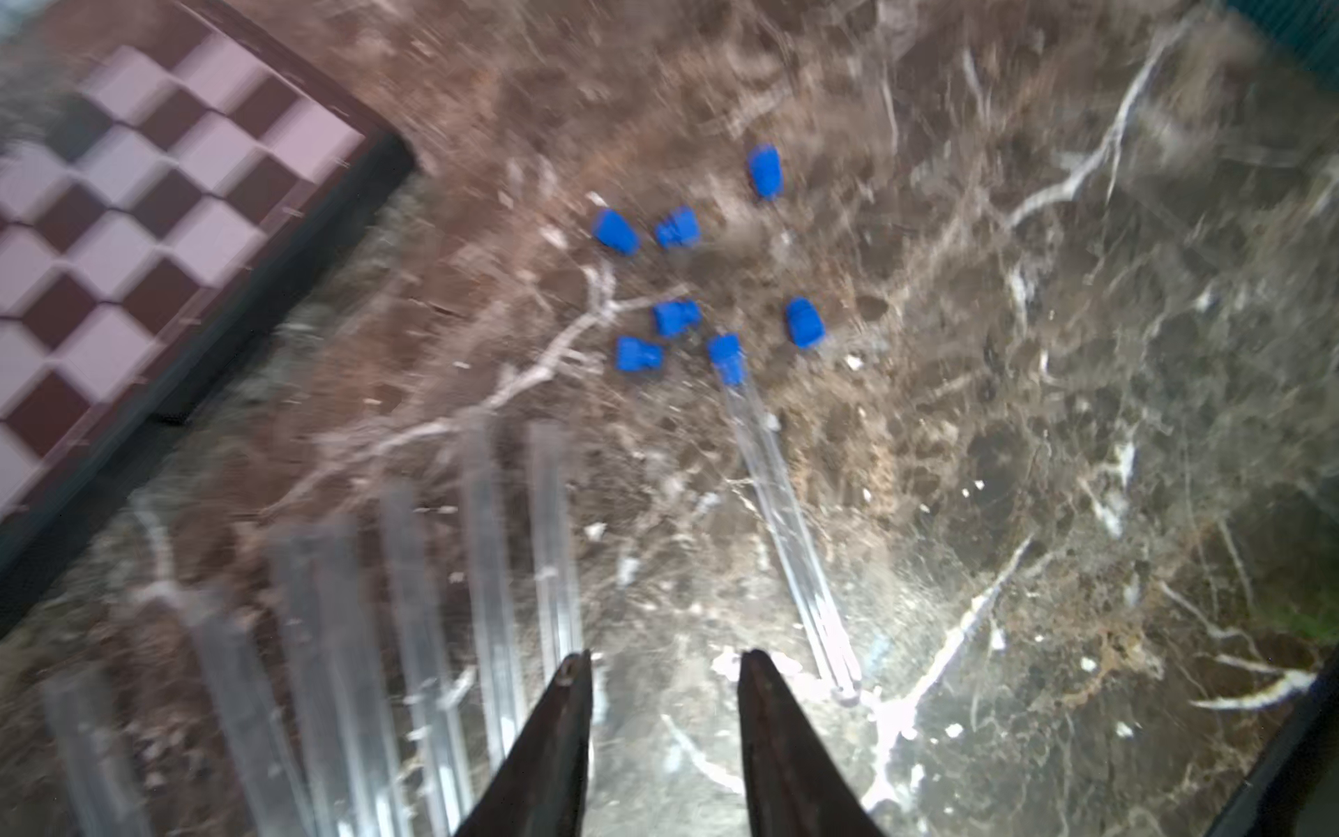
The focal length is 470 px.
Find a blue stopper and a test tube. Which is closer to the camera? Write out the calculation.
Blue stopper: at (616, 234), depth ≈ 24.4 cm
Test tube: at (448, 794), depth ≈ 19.8 cm
Depths: 19.8 < 24.4
Closer: test tube
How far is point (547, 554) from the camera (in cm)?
21.8
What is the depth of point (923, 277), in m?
0.248
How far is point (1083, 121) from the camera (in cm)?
26.7
